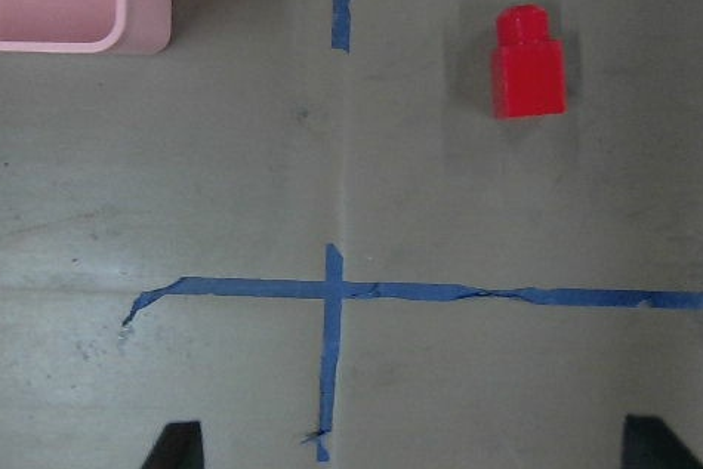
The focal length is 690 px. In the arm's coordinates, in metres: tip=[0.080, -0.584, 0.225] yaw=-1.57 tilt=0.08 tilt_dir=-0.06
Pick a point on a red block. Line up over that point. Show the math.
Red block: at (527, 56)
Going straight down, the gripper lands at: (379, 277)
Gap right in the image ≈ 0.075 m
Gap up in the image ≈ 0.116 m
Image right, in the arm's axes = (cos(yaw), sin(yaw)) = (cos(-1.57), sin(-1.57)) = (0.001, -1.000)
Image up, in the arm's axes = (-sin(yaw), cos(yaw)) = (1.000, 0.001)
Move = gap right × image right + gap up × image up = 0.075 × (0.001, -1.000) + 0.116 × (1.000, 0.001) = (0.116, -0.075) m
Goal = tip + move = (0.080, -0.584) + (0.116, -0.075) = (0.196, -0.659) m
Distance to move = √(0.116² + (-0.075)²) = 0.138 m
Already lined up (within 0.02 m)? 0.138 ≥ 0.02, so no
